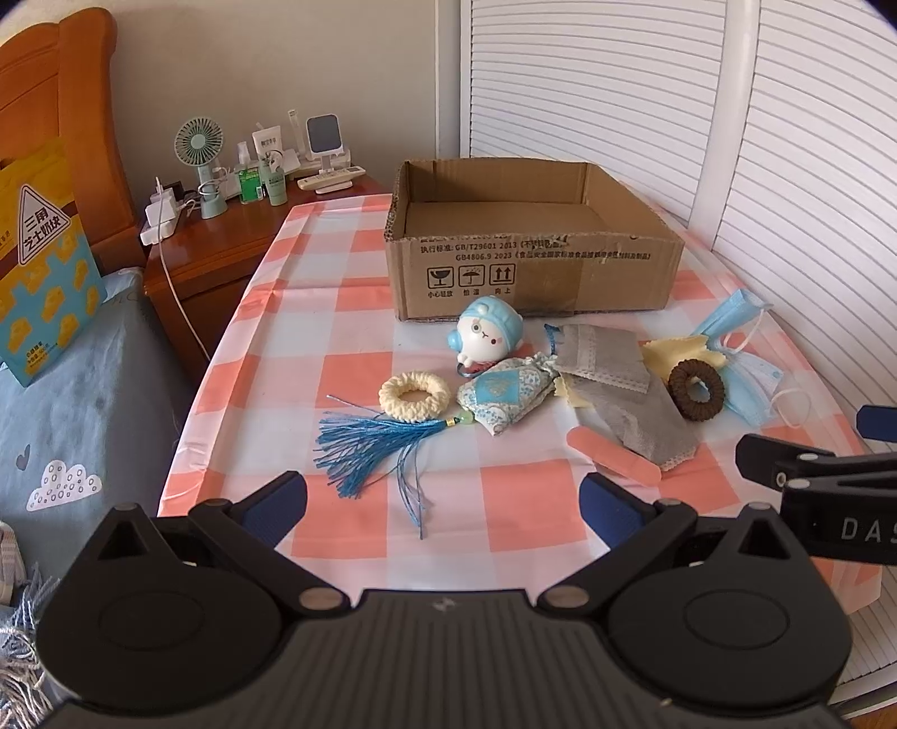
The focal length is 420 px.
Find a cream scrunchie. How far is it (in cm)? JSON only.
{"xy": [406, 411], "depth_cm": 27.0}
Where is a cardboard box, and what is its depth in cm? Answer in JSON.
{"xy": [549, 236], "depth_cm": 30.0}
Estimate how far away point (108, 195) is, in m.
0.546
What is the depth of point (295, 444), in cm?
26.5
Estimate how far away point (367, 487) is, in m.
0.242
